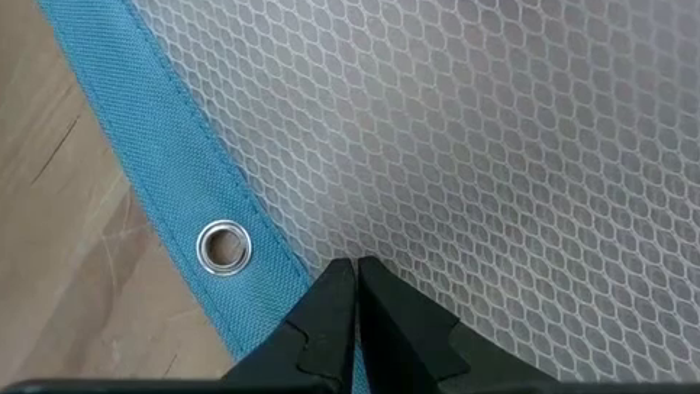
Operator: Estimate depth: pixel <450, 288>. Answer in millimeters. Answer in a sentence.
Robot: Its depth is about 110 millimetres.
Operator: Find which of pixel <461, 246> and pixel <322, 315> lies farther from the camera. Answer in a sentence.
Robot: I'd go with pixel <461, 246>.
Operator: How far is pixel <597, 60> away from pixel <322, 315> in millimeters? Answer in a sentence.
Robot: I get 79 millimetres.
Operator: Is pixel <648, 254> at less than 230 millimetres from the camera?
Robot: yep
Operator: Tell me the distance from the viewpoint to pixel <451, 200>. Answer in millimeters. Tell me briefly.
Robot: 108 millimetres or so.
